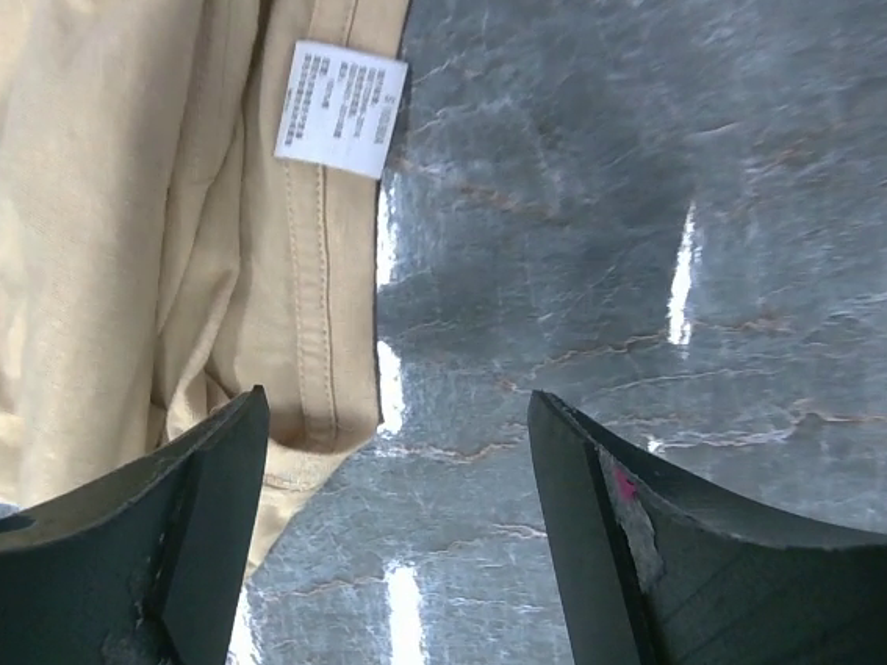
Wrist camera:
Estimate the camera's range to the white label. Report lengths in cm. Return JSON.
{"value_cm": 16.2}

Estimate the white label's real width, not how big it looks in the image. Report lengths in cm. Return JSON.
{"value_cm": 2.9}

